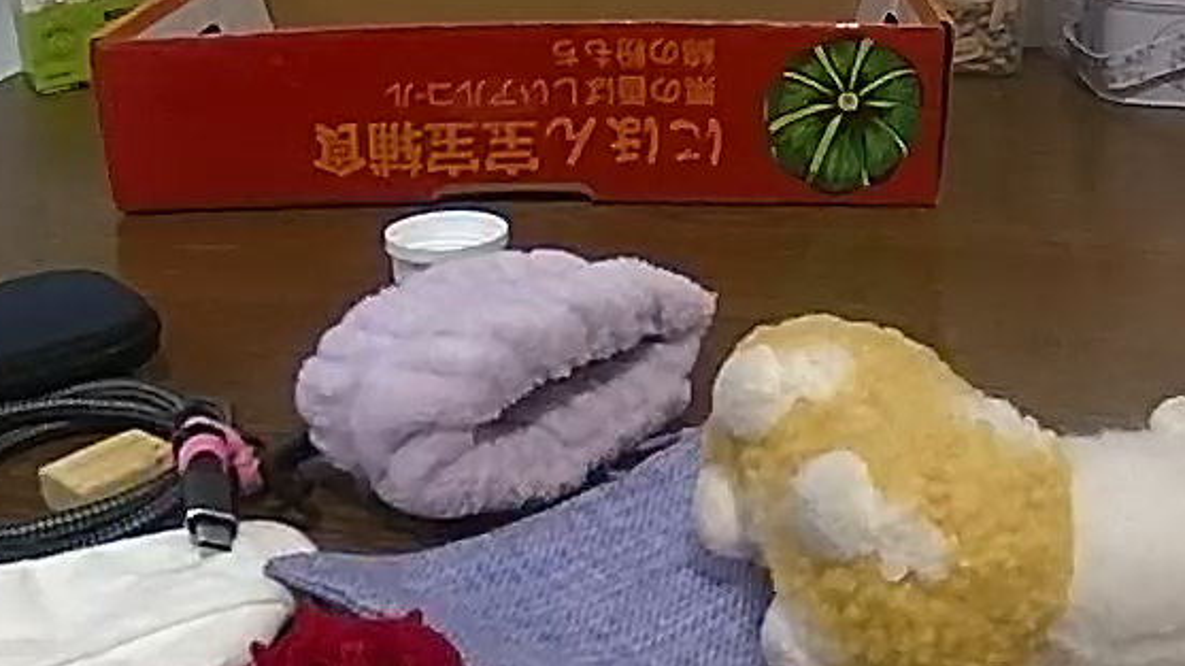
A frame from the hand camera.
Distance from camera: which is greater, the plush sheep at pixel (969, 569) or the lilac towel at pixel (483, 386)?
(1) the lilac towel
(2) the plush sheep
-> 1
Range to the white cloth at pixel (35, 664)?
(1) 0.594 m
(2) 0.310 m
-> 2
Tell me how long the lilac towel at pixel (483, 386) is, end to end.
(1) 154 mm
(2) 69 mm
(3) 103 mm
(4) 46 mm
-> 3
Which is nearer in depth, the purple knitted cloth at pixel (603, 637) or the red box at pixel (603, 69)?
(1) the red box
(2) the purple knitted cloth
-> 2
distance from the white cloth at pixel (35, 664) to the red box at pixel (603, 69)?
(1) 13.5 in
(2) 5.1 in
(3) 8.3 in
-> 1
